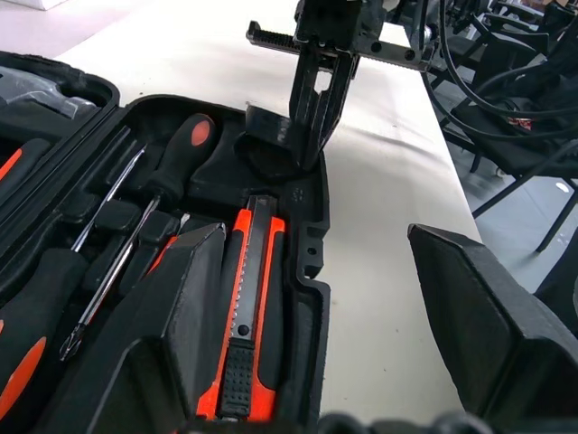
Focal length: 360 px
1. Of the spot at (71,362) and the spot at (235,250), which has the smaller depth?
spot at (71,362)
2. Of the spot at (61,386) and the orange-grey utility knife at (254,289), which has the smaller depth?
spot at (61,386)
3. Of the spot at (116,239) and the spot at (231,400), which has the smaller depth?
spot at (231,400)
